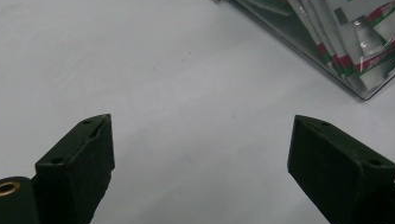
- depth of the spot at pixel column 61, row 218
- 69 mm from the camera.
- Tell me the distance from the camera to the spot at pixel column 365, row 212.
- About 74 mm.
- What is the depth value of the spot at pixel column 66, row 191?
- That's 66 mm.
